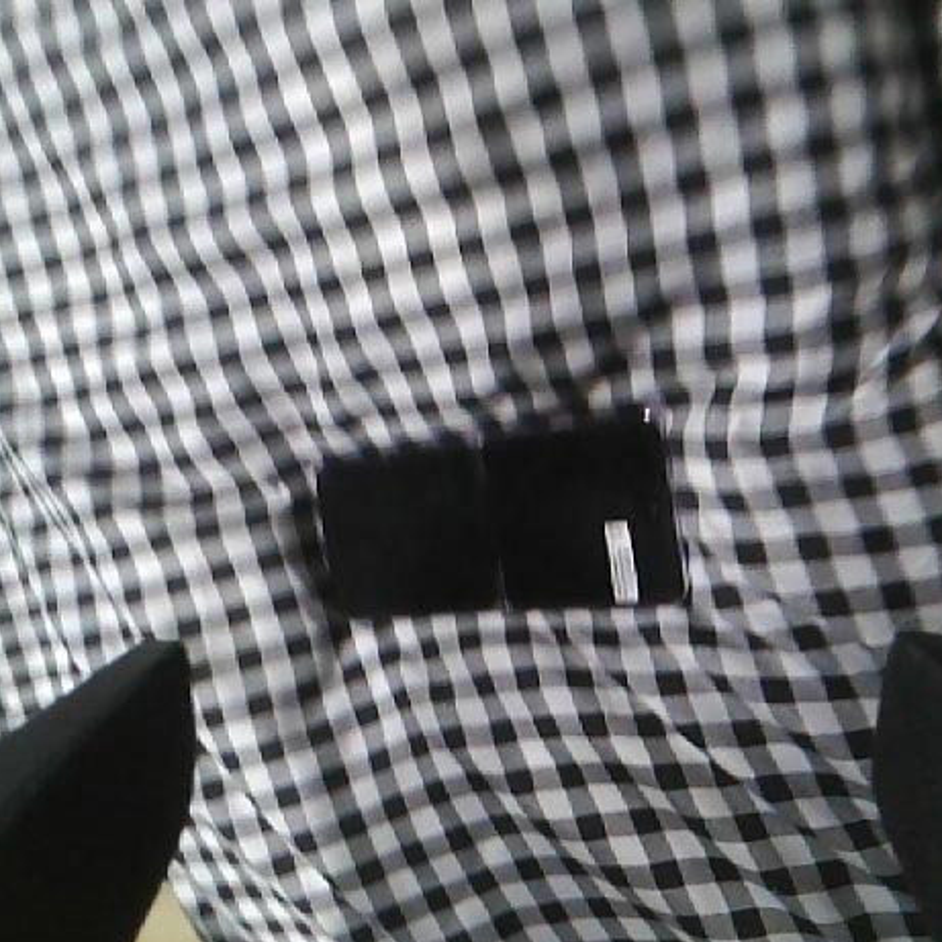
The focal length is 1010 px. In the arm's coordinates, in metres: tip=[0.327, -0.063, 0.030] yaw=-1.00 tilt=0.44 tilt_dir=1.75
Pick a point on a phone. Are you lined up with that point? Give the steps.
Phone: pixel (501, 528)
Going straight down, the gripper lands at: (821, 416)
Gap right in the picture ≈ -0.126 m
Gap up in the picture ≈ -0.061 m
Picture right, in the arm's axes = (cos(yaw), sin(yaw)) = (cos(-1.00), sin(-1.00)) = (0.540, -0.841)
Picture up, in the arm's axes = (-sin(yaw), cos(yaw)) = (0.841, 0.540)
Move = gap right × picture right + gap up × picture up = -0.126 × (0.540, -0.841) + (-0.061) × (0.841, 0.540) = (-0.119, 0.073) m
New position = tip + move = (0.327, -0.063) + (-0.119, 0.073) = (0.208, 0.010) m
Length of the move = √((-0.119)² + 0.073²) = 0.140 m
Lined up (within 0.02 m)? 0.140 ≥ 0.02, so no
